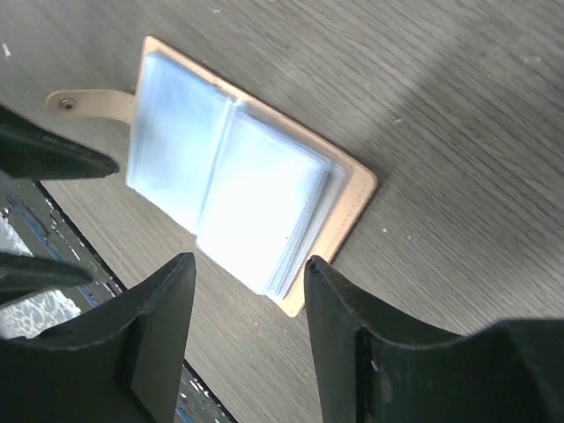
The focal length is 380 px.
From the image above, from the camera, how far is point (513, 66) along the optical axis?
13.7 cm

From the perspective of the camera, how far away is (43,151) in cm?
19.2

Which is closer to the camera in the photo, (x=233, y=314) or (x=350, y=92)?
(x=350, y=92)

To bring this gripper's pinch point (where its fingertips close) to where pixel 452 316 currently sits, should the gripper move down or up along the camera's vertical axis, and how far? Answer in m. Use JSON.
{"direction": "down", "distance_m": 0.029}

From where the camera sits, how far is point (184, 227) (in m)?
0.263

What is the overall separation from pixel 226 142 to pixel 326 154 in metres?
0.058

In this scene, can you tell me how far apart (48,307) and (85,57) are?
341 mm

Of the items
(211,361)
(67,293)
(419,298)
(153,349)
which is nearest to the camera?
(153,349)

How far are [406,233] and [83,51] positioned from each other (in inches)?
9.61

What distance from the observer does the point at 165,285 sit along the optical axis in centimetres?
10.4

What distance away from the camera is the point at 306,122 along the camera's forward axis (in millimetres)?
187

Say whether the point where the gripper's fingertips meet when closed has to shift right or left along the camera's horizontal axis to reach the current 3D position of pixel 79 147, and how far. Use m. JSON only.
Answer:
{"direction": "left", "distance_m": 0.095}

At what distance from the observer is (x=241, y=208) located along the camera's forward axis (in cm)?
21.9

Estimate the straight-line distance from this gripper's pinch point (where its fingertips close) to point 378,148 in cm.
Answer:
7.8

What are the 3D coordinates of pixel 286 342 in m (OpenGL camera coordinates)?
(0.003, -0.085, -0.248)

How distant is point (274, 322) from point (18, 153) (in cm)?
18.0

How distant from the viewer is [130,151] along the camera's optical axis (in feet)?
0.810

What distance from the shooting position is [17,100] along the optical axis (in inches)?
12.98

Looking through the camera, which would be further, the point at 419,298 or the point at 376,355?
the point at 419,298

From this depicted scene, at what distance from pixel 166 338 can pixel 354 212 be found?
0.110 meters

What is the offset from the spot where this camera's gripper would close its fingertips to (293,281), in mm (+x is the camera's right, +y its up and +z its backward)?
(20, -20, -71)

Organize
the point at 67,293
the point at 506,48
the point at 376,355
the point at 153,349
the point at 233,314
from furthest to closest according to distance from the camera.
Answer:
the point at 67,293, the point at 233,314, the point at 506,48, the point at 153,349, the point at 376,355

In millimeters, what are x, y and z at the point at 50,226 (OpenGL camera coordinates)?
(-242, -15, -381)

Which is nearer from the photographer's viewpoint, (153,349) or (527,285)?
(153,349)

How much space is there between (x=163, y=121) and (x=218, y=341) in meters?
0.168

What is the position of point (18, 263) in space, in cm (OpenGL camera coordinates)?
(-12.0, -2.4, -16.4)

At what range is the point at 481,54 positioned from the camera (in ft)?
0.462
